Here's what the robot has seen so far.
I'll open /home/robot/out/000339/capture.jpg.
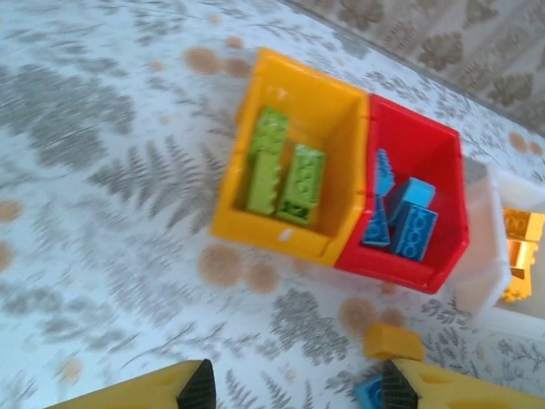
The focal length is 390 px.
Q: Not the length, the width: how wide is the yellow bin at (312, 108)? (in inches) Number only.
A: 4.7
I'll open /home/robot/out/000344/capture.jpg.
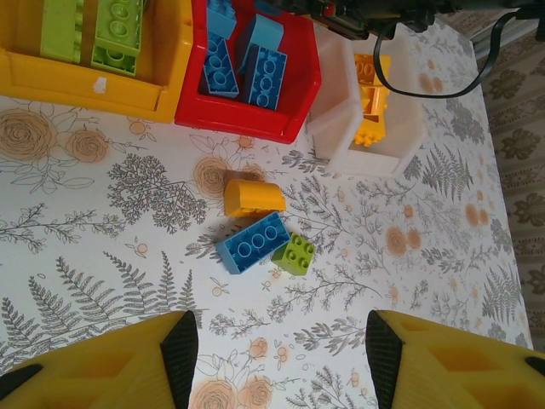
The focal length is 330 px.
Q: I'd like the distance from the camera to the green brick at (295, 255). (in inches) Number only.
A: 12.5
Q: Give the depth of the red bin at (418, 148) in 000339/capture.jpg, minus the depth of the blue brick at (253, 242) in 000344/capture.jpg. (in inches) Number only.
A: 5.6
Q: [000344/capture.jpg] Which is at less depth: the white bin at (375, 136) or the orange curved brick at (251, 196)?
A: orange curved brick
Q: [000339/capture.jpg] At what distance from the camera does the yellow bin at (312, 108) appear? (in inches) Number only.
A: 16.2
